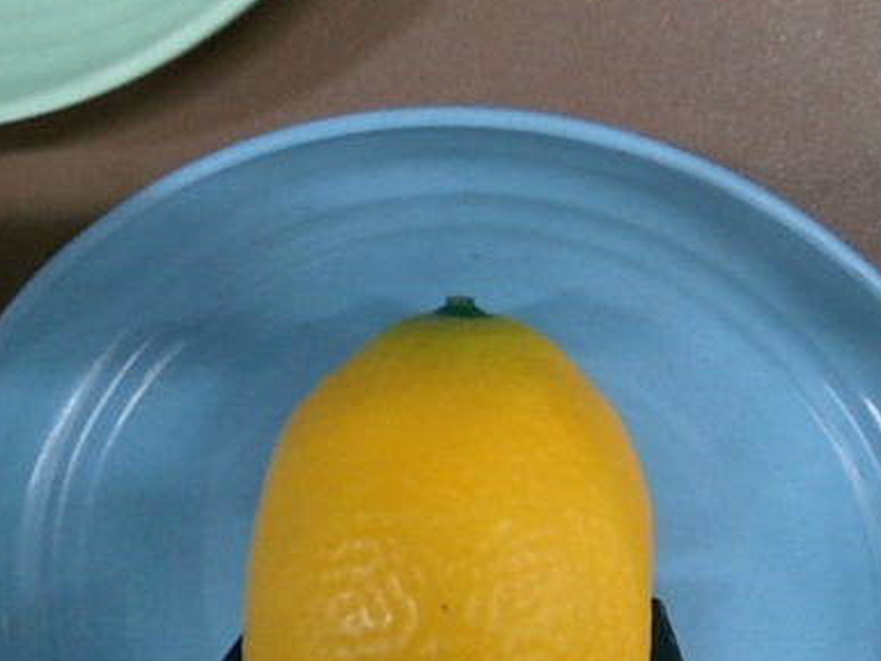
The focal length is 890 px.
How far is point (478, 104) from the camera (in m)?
0.157
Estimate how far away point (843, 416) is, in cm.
15.9
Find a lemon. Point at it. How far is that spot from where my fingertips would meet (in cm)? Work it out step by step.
Where the fingertips would meet: at (459, 641), depth ≈ 16.4 cm
Lemon: at (448, 630), depth ≈ 10.8 cm
Forward = object depth - fingertip depth = 10.8 - 16.4 = -5.6 cm
Right of the fingertips ≈ 0.2 cm
Down from the fingertips ≈ -2.2 cm
Straight-line distance = sqrt(forward^2 + right^2 + down^2) = sqrt((-5.6)^2 + 0.2^2 + (-2.2)^2) = 6.0 cm
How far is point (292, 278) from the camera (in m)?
0.161
